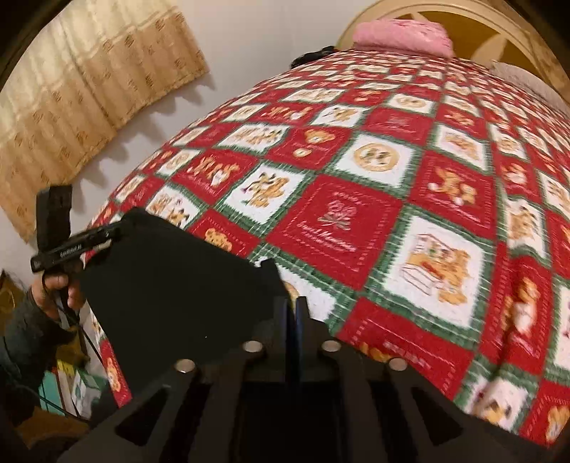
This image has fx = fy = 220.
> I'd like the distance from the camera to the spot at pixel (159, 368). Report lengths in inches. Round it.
Around 6 in.
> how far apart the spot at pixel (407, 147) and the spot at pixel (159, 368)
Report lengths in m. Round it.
Around 0.34 m.
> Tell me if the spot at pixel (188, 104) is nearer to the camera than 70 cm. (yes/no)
No.
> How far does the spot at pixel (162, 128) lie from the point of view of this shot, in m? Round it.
Around 1.07 m.
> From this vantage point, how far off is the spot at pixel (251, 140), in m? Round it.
Around 0.32 m.
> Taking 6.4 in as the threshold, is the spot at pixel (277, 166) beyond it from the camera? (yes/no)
Yes.
